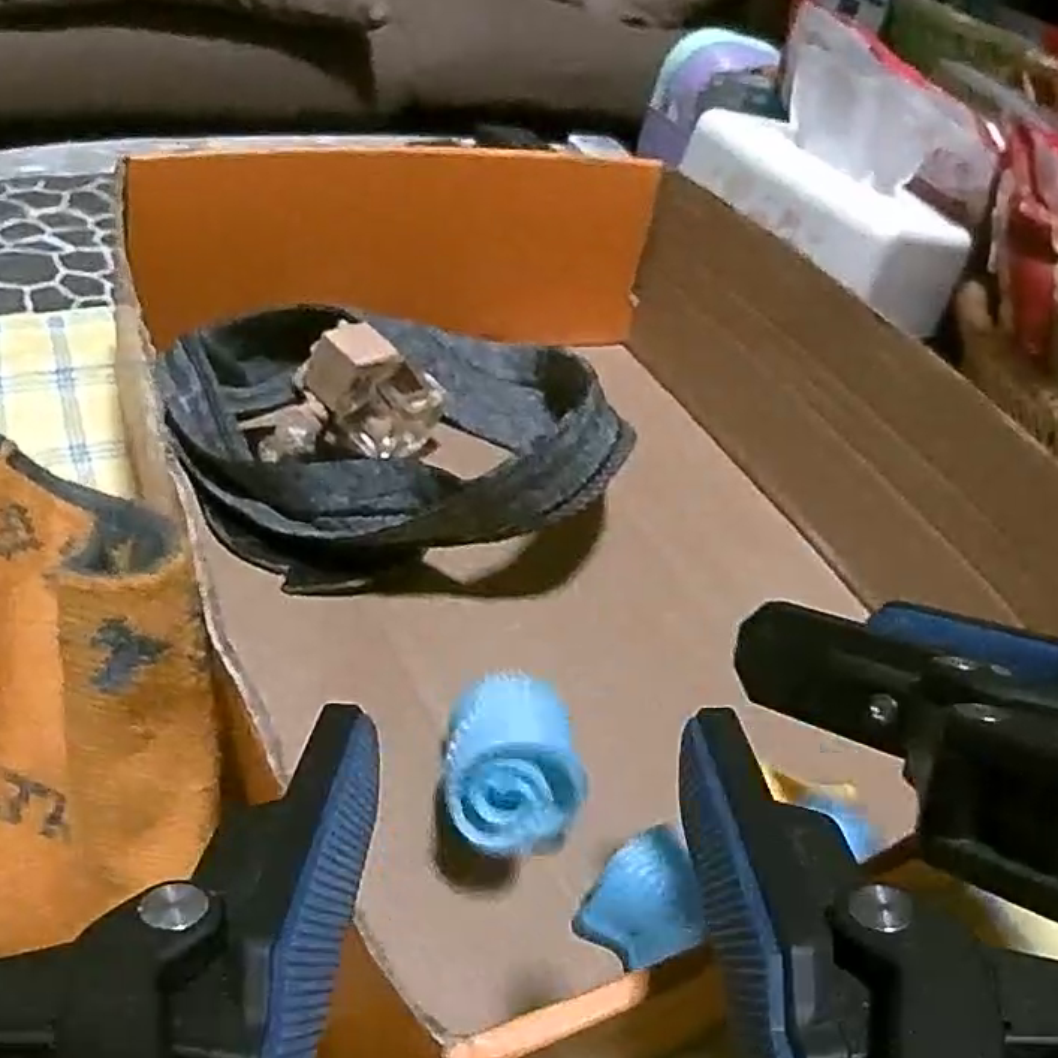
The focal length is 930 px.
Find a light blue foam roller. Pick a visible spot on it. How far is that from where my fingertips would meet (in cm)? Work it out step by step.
Where the fingertips would meet: pixel (524, 743), depth ≈ 13.1 cm
Light blue foam roller: pixel (512, 777), depth ≈ 20.8 cm
Ahead = object depth − fingertip depth = 20.8 − 13.1 = 7.7 cm
Right of the fingertips ≈ -0.3 cm
Down from the fingertips ≈ 2.9 cm
Total distance = √(ahead² + right² + down²) = √(7.7² + (-0.3)² + 2.9²) = 8.2 cm
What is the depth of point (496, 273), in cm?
38.8
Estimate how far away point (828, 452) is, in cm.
34.6
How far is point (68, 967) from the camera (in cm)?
6.7
